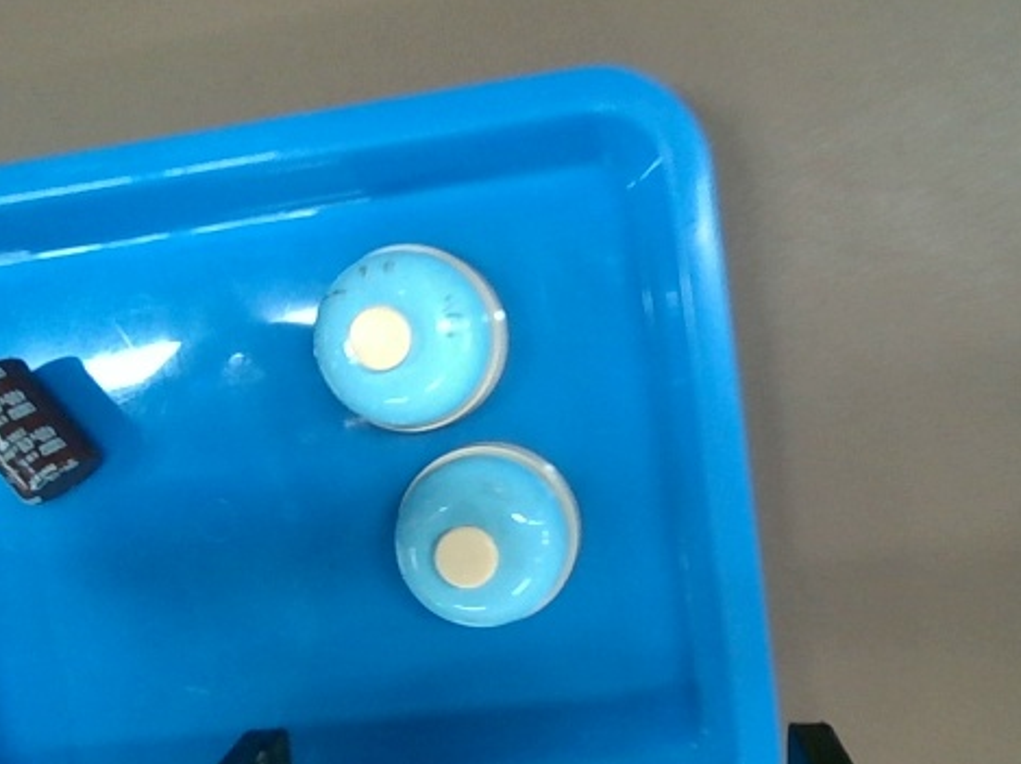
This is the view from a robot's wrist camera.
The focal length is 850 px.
What width must the gripper clear to close on the bells @ column 408, row 340?
A: 6.3 centimetres
B: 9.4 centimetres
A
